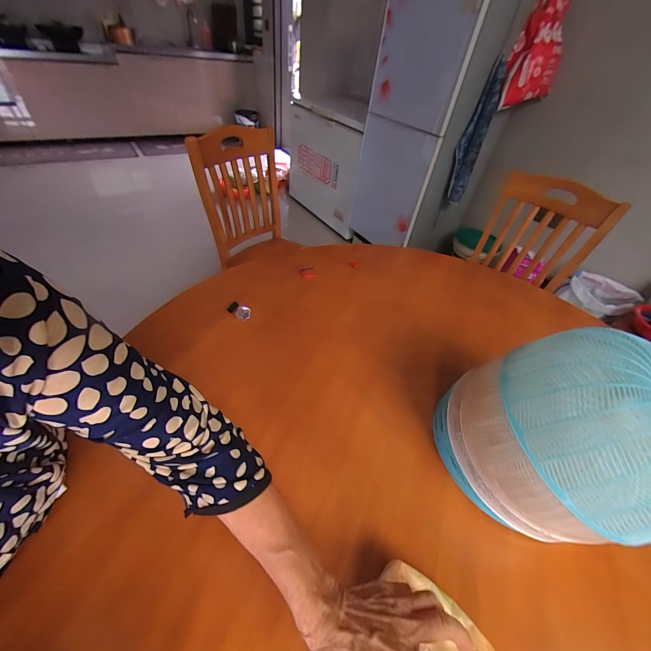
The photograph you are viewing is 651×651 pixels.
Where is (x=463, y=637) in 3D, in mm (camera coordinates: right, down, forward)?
(123, 278, 262)

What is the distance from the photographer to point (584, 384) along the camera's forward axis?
297 millimetres

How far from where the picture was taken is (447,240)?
205.2 centimetres

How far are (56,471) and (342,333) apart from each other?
0.475 m

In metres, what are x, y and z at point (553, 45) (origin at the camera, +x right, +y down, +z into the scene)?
(1.080, -1.326, 1.393)

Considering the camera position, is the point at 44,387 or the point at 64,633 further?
the point at 64,633

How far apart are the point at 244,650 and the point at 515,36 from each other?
7.257 ft

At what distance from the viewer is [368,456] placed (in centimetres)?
45.3

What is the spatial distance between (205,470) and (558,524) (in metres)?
0.391

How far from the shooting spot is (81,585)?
1.105 feet

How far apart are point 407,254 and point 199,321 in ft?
2.057

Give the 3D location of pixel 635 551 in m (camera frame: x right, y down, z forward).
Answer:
(0.425, 0.310, 0.404)

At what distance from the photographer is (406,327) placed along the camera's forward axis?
26.22 inches

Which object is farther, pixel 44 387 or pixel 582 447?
pixel 582 447

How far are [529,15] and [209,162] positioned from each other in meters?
1.611

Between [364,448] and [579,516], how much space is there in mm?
255

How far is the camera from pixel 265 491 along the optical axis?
29.0 cm

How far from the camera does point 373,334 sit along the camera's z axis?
2.098 ft

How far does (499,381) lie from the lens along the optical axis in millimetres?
374

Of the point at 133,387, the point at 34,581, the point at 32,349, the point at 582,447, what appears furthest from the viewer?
the point at 34,581

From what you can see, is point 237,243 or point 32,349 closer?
point 32,349

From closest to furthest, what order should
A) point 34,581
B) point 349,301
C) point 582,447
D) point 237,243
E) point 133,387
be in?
point 133,387
point 582,447
point 34,581
point 349,301
point 237,243

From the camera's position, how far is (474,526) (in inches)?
16.79
